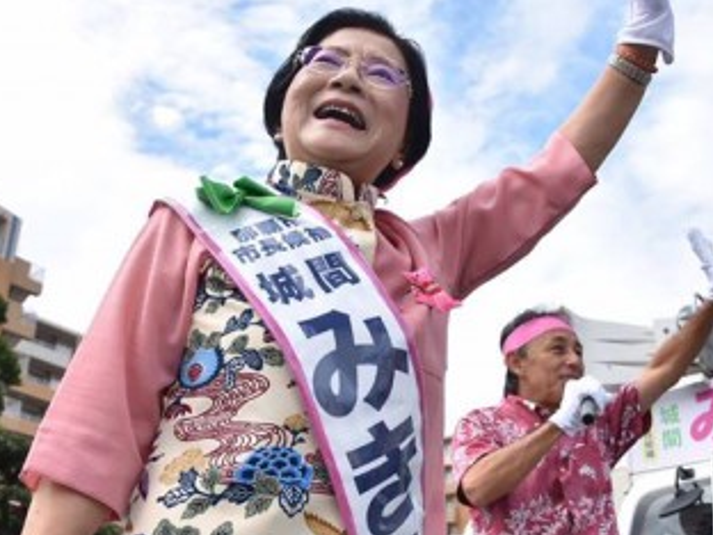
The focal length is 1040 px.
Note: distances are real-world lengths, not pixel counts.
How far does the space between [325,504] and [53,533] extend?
1.00ft

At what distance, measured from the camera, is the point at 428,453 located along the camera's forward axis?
4.65 ft

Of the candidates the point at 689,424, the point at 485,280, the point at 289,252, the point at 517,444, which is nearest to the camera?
the point at 289,252

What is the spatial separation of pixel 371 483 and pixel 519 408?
1822 millimetres

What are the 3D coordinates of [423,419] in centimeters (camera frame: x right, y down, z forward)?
(9, 20, 139)

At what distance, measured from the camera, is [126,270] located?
1.39 meters

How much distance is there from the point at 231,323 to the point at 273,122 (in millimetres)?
565

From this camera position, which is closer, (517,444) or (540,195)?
(540,195)

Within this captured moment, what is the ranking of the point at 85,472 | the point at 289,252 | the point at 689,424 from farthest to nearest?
the point at 689,424
the point at 289,252
the point at 85,472

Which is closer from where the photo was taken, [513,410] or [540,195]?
[540,195]

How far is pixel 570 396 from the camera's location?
7.81ft

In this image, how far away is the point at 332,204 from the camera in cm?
157

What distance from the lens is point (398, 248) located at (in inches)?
62.4

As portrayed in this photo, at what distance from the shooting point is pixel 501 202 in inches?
65.2

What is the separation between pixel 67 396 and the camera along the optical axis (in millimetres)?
1253

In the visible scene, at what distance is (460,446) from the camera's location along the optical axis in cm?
288

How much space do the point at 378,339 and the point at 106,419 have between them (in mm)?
356

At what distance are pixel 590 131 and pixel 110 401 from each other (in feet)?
2.91

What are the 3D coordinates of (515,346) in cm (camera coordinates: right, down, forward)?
(49, 24, 316)

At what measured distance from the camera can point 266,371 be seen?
130 centimetres

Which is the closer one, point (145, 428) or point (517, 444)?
point (145, 428)

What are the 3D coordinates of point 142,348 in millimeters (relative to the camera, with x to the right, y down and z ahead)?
(-262, 101, 1309)

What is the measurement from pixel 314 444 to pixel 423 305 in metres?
0.29
